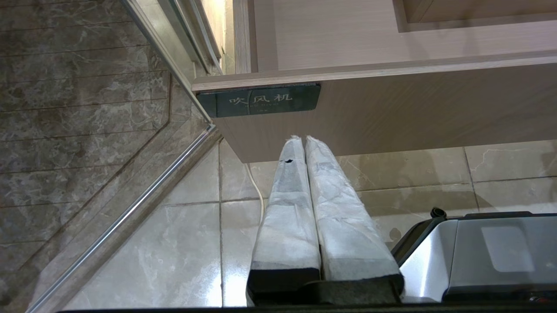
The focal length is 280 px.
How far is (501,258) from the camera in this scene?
0.378m

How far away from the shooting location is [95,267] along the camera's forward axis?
590 mm

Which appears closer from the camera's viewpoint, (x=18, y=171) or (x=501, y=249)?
(x=501, y=249)

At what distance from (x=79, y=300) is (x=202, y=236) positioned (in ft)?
0.911

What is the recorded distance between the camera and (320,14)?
45.4 centimetres

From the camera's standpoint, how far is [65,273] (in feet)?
1.864

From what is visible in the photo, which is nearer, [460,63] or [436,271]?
[460,63]

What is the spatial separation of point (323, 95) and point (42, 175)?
0.702 metres

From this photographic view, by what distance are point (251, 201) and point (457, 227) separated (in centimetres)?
39.7

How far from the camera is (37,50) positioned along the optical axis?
722 mm

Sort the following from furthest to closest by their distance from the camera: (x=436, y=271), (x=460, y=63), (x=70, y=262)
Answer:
(x=70, y=262) > (x=436, y=271) > (x=460, y=63)

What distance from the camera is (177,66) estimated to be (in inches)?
17.50

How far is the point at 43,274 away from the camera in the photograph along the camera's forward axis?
58.0 centimetres

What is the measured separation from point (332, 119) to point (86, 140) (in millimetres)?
623

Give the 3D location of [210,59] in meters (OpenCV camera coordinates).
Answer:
(-0.160, -0.247, 0.660)

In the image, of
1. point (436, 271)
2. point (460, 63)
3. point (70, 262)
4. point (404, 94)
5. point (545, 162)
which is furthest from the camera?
point (545, 162)

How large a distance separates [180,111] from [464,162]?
0.681 meters

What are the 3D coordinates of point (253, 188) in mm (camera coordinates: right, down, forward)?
(-57, 56, 645)

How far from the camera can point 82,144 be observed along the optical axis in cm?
64.9

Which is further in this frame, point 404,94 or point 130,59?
point 130,59

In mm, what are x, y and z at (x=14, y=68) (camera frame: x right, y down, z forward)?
(-666, -241, 710)

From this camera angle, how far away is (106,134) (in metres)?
0.655
